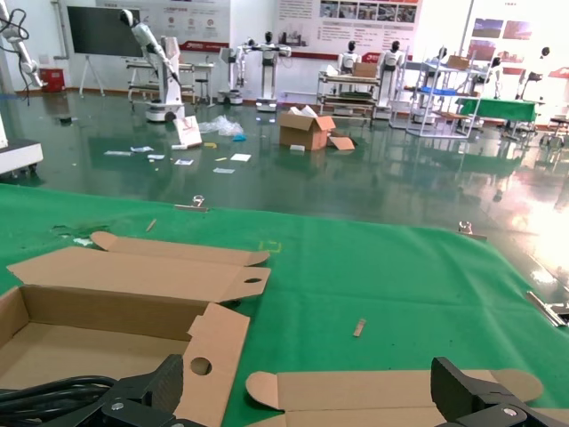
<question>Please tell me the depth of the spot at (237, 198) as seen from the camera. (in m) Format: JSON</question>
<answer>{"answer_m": 2.755}</answer>
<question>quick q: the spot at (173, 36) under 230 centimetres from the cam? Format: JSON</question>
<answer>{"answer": false}</answer>
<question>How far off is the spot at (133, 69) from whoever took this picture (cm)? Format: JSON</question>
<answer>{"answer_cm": 550.6}</answer>
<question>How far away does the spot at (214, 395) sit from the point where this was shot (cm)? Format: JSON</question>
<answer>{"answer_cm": 29.4}</answer>
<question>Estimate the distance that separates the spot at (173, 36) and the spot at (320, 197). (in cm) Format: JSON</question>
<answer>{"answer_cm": 421.5}</answer>
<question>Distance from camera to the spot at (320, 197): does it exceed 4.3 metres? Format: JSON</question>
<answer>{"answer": false}</answer>
